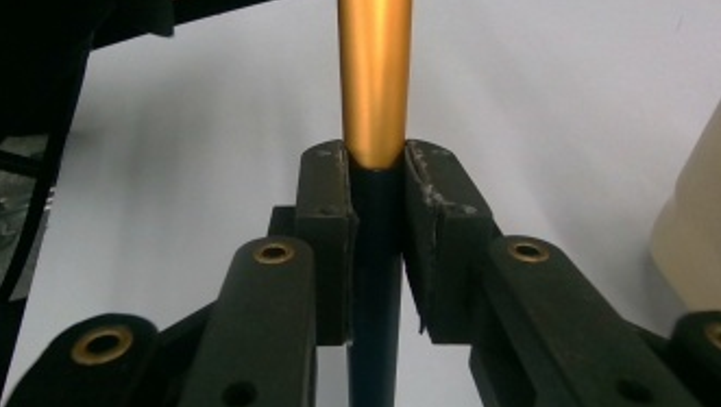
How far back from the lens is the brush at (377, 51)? 8.4cm.
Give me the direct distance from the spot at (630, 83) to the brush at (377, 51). I'd say 25.7cm.
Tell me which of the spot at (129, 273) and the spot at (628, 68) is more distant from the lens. the spot at (628, 68)
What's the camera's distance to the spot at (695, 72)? 28.1cm from the camera.
